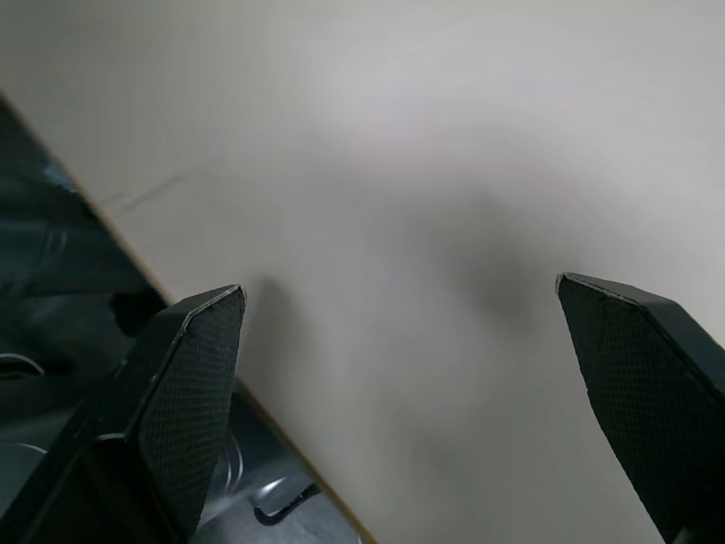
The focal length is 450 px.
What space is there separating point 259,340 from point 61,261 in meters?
0.382

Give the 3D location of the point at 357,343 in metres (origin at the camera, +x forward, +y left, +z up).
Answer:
(0.110, 0.000, -0.018)

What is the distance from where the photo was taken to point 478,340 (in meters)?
0.109

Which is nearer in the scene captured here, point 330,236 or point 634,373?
point 634,373

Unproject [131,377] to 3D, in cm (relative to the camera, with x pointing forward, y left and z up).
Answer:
(6.1, 3.1, -1.5)

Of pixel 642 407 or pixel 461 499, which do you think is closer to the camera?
pixel 642 407

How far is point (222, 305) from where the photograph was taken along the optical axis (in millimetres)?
86

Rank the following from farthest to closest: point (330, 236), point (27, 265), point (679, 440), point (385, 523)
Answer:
point (27, 265), point (330, 236), point (385, 523), point (679, 440)

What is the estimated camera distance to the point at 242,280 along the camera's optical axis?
0.117 meters

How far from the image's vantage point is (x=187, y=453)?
6.7cm

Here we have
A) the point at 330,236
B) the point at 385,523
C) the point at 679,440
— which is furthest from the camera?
the point at 330,236

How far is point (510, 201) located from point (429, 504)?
0.080m

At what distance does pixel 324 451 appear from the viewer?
10.0 cm

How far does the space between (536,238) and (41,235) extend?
0.402m

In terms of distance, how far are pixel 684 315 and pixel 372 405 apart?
0.064 metres

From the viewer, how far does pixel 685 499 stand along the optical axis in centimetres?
6.1

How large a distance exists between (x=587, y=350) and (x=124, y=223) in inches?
4.71

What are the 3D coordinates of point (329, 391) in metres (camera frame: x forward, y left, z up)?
(0.106, 0.007, -0.029)

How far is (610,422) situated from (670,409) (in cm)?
1.7

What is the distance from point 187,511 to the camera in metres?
0.066

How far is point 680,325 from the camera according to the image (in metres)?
0.067

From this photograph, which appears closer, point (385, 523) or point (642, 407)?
point (642, 407)

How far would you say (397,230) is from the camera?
123 millimetres
